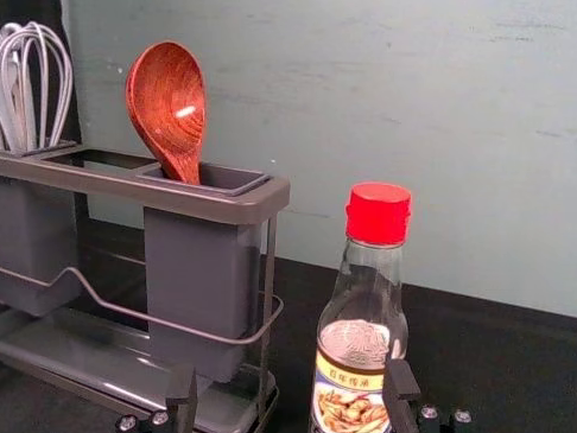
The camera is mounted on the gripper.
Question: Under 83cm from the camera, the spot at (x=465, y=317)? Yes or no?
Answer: yes

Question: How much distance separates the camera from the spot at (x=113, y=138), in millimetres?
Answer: Estimated at 926mm.

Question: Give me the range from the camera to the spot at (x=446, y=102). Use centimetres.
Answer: 72.4cm from the camera.

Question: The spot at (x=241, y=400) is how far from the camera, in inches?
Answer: 11.5in from the camera.

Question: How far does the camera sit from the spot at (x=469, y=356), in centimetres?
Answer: Depth: 39.9cm.

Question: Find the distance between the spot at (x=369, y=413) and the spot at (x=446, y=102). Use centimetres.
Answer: Estimated: 59.6cm.

